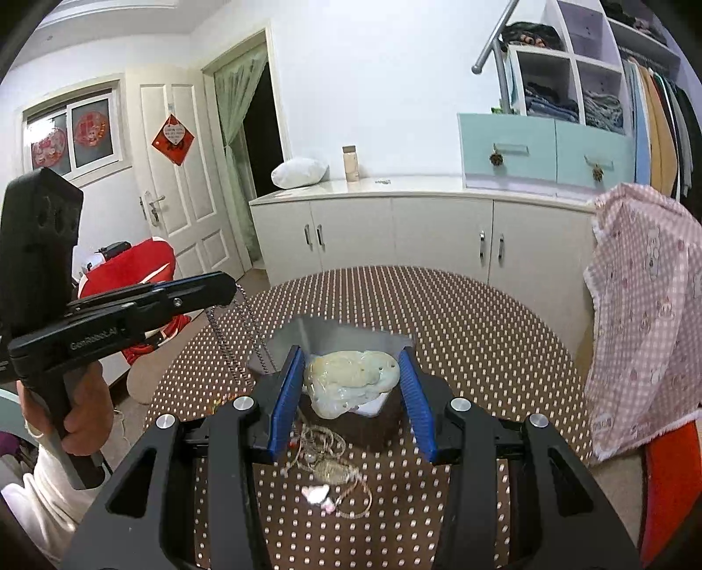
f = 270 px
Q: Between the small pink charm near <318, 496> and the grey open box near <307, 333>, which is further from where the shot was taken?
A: I'd go with the grey open box.
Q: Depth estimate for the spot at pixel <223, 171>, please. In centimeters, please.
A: Roughly 203.2cm from the viewpoint.
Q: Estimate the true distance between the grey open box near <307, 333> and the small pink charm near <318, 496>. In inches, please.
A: About 7.3in.
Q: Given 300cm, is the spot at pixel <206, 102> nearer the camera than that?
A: yes
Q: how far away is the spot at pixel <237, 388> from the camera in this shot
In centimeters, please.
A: About 30.3cm from the camera.
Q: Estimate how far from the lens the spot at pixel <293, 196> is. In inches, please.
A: It's 47.1in away.
